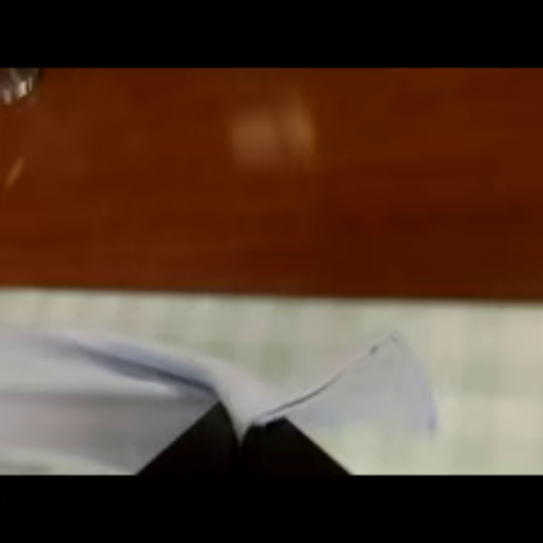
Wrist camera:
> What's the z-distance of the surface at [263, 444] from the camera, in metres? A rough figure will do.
0.15 m.
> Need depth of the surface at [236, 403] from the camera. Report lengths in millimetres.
The surface at [236, 403] sits about 191 mm away.
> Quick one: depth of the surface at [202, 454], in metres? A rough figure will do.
The camera is 0.14 m from the surface at [202, 454].
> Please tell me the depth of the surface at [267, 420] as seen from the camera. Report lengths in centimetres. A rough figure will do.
Estimated at 17 cm.
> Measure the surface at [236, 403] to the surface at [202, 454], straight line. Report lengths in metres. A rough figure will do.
Straight line: 0.05 m.
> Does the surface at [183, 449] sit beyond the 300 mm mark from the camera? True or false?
false
